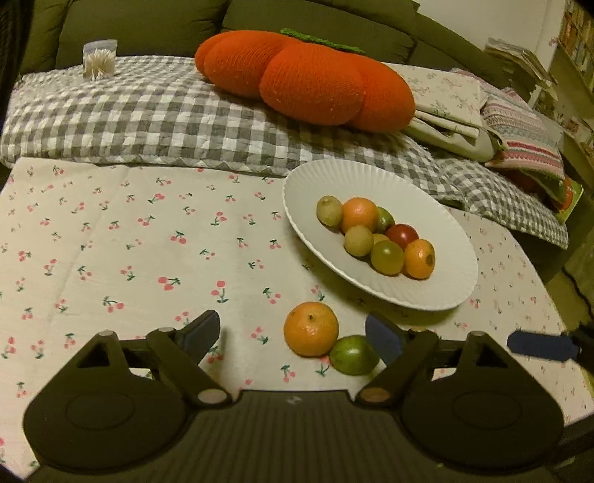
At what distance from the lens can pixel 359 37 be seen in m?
0.616

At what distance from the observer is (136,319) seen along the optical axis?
162 mm

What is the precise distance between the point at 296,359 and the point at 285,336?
0.059ft

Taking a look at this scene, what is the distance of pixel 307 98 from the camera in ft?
0.919

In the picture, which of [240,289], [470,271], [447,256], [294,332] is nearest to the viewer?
[294,332]

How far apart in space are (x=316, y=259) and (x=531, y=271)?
14.79 inches

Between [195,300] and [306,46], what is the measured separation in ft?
1.075

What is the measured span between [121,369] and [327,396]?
5.8cm

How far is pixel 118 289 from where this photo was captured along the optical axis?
0.565 ft

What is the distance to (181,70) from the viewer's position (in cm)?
45.8

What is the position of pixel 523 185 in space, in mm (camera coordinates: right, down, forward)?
(622, -172, 541)

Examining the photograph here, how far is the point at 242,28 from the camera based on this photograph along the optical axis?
0.592 metres

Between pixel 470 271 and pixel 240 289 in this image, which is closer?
pixel 240 289

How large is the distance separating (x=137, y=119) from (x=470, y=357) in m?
0.363

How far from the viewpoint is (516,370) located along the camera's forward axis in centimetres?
5.6

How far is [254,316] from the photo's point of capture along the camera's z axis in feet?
0.610

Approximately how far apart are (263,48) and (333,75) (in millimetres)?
93

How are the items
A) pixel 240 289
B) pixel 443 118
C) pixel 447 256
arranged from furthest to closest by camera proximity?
pixel 443 118
pixel 447 256
pixel 240 289

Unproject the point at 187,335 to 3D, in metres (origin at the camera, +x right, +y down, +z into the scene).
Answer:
(-0.043, 0.035, 0.104)

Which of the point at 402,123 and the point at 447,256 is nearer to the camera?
the point at 447,256

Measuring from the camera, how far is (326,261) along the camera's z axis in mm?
187

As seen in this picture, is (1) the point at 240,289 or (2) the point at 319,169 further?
(2) the point at 319,169

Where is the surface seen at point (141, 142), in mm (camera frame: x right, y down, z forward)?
(-173, -123, 264)
